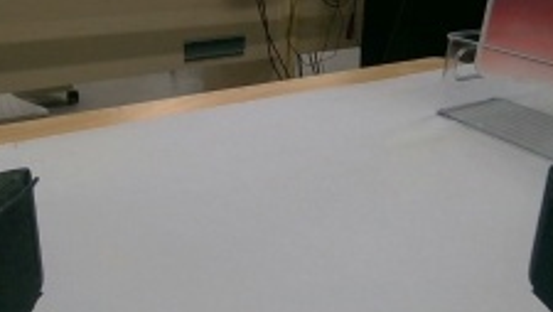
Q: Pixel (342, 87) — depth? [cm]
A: Approx. 56.4 centimetres
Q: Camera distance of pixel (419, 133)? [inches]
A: Approx. 18.0 inches
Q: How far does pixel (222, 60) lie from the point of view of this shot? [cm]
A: Approx. 165.5 centimetres
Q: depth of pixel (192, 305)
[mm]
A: Approx. 246 millimetres
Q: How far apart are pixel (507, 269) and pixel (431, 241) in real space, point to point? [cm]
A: Approx. 4.0 centimetres
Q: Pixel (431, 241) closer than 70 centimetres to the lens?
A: Yes
